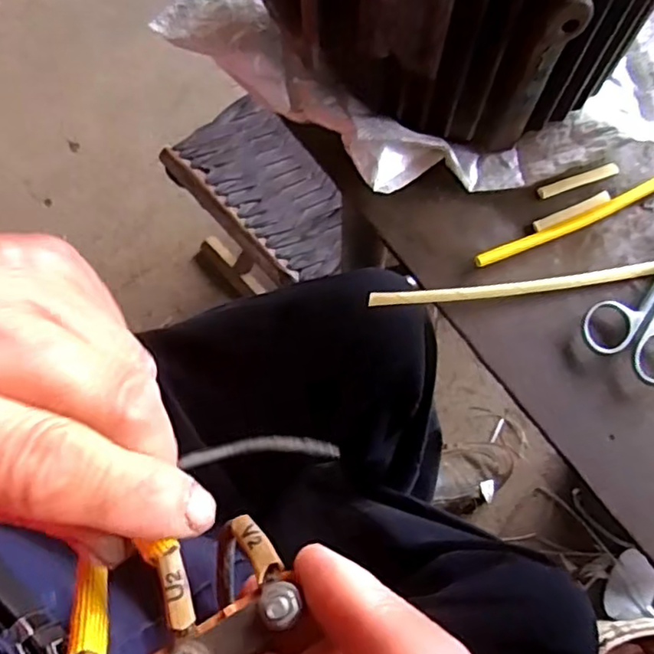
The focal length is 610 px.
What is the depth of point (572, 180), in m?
0.35
